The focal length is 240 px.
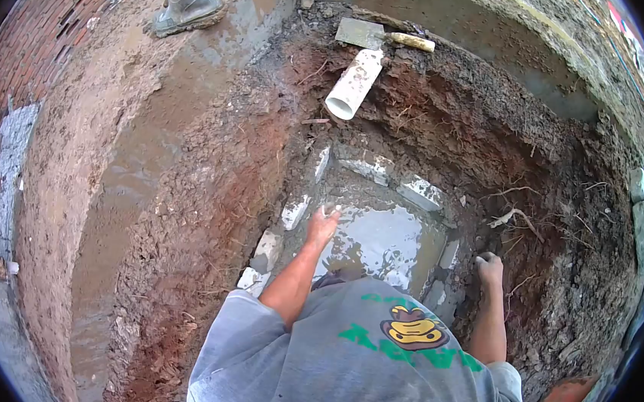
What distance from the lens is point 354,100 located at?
0.571 m

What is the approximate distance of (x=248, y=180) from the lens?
27.39 inches

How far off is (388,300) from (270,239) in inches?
27.55

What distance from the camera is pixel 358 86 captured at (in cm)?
56.6

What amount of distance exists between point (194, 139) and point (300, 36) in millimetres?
455

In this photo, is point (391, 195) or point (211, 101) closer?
point (211, 101)

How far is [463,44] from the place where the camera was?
45.8 centimetres

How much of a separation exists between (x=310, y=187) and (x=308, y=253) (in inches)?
25.06

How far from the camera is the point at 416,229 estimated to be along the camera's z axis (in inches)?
45.21

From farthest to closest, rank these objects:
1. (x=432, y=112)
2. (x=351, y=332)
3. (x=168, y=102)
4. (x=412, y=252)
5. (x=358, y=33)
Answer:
(x=412, y=252) > (x=432, y=112) > (x=358, y=33) > (x=168, y=102) > (x=351, y=332)

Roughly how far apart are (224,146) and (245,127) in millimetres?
80

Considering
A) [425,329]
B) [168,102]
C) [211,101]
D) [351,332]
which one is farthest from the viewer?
[211,101]

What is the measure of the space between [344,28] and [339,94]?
235 mm

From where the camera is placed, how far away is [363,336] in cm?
23.6

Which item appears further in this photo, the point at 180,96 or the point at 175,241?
the point at 175,241

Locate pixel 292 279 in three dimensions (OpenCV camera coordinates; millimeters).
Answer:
(-55, 151, 433)

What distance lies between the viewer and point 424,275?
107.6cm

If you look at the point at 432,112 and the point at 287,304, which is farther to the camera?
the point at 432,112

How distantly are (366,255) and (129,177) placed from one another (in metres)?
1.060

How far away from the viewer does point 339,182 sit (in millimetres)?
1206

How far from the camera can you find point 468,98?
0.539m

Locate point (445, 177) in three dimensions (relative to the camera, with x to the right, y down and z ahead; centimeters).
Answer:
(58.2, -10.5, 99.2)

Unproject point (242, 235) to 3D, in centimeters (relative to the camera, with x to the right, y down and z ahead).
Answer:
(-30.5, 13.6, 86.4)
